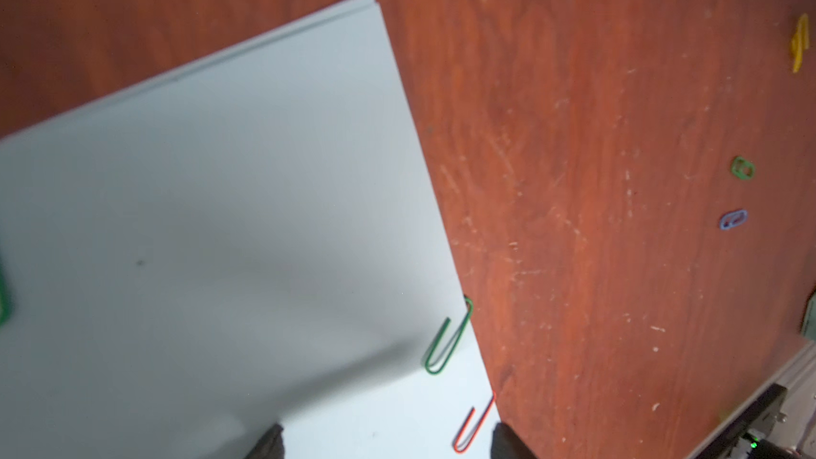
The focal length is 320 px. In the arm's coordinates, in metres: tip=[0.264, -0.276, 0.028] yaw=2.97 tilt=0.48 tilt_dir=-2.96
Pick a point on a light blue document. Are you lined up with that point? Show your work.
Light blue document: pixel (187, 256)
Spot straight below the gripper: (375, 407)
Offset right in the picture ≈ -0.043 m
Offset up in the picture ≈ 0.055 m
Picture right, in the arm's axes = (cos(yaw), sin(yaw)) = (cos(2.97), sin(2.97)) = (-0.985, 0.171)
Picture up, in the arm's axes = (-sin(yaw), cos(yaw)) = (-0.171, -0.985)
Move = offset right · picture right + offset up · picture up = -0.043 · (-0.985, 0.171) + 0.055 · (-0.171, -0.985) = (0.033, -0.062) m
Goal = tip + move = (0.264, -0.276) + (0.033, -0.062) = (0.297, -0.338) m
Length of the move = √(0.033² + (-0.062)²) = 0.070 m
Lined up (within 0.02 m)? 0.070 ≥ 0.02, so no
